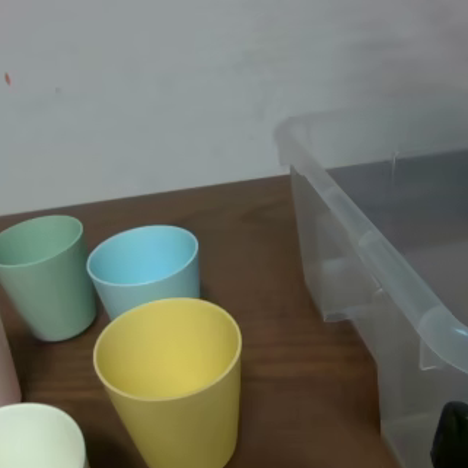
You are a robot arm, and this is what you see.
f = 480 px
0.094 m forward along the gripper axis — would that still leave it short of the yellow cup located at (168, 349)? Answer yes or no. Yes.
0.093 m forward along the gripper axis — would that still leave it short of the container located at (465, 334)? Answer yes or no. No.
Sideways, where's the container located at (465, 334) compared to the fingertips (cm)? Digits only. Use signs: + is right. 8.8
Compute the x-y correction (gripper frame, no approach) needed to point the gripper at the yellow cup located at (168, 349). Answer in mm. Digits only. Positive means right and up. -18, -99
